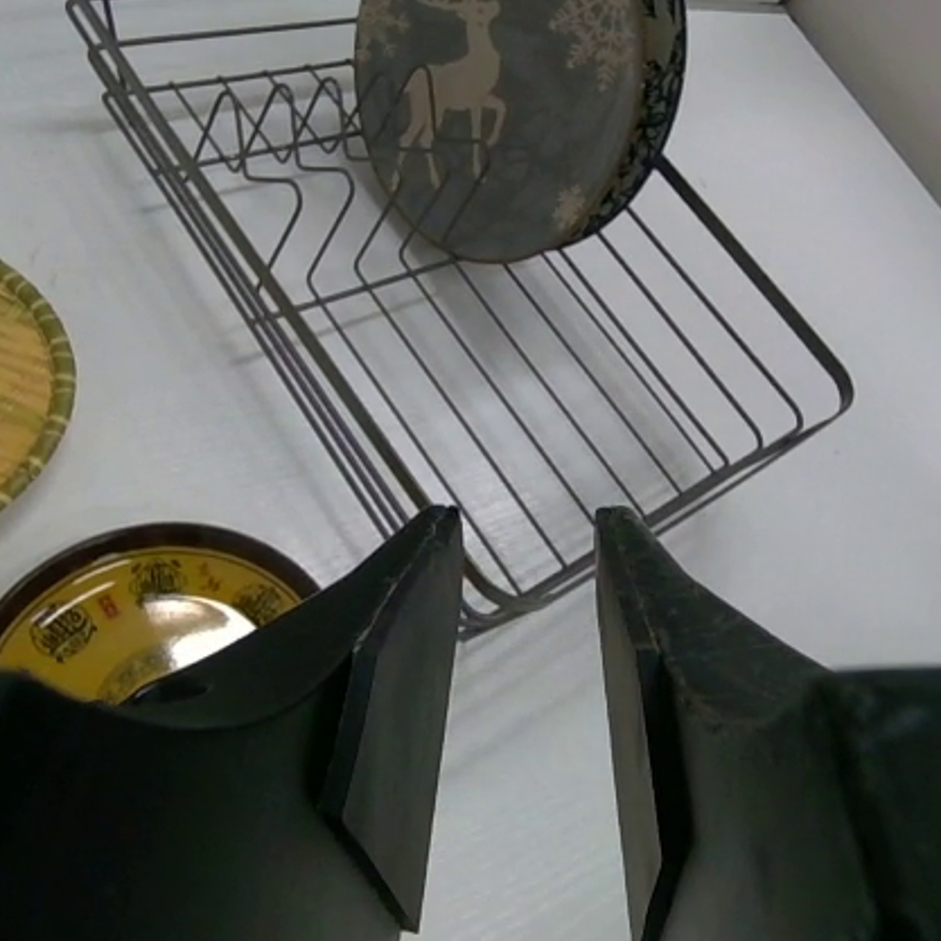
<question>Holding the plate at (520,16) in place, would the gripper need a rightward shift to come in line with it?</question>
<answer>No</answer>
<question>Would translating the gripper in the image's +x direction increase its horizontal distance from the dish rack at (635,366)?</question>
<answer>No</answer>
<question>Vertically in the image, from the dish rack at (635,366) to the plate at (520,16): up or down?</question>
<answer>Up</answer>
